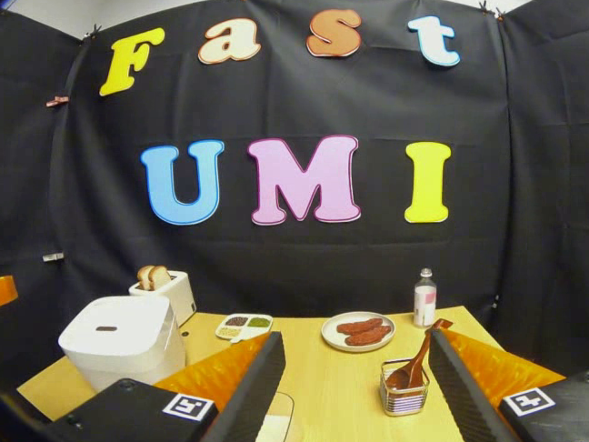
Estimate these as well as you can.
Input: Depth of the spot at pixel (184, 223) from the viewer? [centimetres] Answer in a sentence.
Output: Relative to the camera, the spot at pixel (184, 223) sits at a depth of 97.1 centimetres.
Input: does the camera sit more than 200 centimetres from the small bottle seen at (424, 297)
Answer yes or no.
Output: No
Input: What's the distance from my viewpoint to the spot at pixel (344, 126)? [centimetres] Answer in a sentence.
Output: Looking through the camera, the spot at pixel (344, 126) is about 91.8 centimetres away.
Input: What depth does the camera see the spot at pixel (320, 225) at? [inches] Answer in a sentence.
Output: Measured from the camera, the spot at pixel (320, 225) is 37.8 inches away.
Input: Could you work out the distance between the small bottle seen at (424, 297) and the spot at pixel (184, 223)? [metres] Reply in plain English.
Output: Straight-line distance, the small bottle seen at (424, 297) to the spot at pixel (184, 223): 0.808 metres.
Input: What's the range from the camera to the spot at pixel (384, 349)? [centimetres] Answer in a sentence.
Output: Measured from the camera, the spot at pixel (384, 349) is 65.1 centimetres away.
